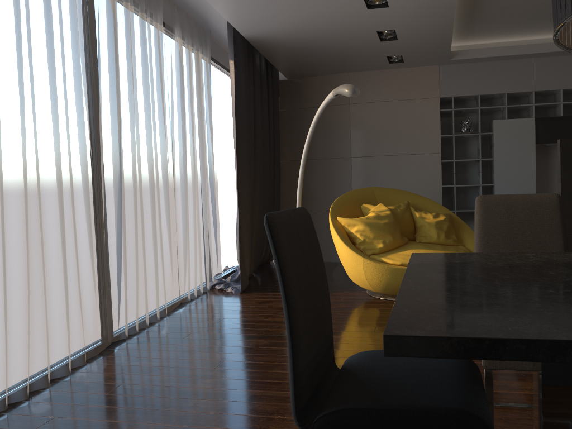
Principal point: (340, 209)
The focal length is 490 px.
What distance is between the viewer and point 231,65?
4.78 m

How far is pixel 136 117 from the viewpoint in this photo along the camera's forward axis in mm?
3654

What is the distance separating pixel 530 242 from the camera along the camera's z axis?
214cm

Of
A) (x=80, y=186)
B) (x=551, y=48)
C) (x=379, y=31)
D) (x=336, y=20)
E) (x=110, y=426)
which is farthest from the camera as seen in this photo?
(x=551, y=48)

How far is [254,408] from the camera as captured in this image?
2.31m

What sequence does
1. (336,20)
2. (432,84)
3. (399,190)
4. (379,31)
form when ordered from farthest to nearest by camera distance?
(432,84)
(399,190)
(379,31)
(336,20)

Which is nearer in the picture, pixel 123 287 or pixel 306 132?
pixel 123 287

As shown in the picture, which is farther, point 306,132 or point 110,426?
point 306,132

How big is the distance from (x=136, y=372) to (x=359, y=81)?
15.2 ft

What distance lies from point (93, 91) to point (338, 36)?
251cm

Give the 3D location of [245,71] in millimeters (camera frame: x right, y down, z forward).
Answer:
(-1002, -1463, 5215)

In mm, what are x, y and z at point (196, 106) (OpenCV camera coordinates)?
(-1410, -1017, 4842)

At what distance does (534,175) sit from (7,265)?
5.45 meters

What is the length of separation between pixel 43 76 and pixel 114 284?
138cm

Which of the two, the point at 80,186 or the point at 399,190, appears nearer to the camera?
the point at 80,186

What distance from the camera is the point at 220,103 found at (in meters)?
5.77

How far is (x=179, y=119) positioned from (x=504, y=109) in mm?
3999

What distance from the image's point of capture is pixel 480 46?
5.98m

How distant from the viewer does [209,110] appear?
5087mm

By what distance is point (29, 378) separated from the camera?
255cm

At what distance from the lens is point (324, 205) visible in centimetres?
663

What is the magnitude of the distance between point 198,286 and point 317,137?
2744mm

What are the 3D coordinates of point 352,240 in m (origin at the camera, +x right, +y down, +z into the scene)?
(0.12, 0.28, 4.46)
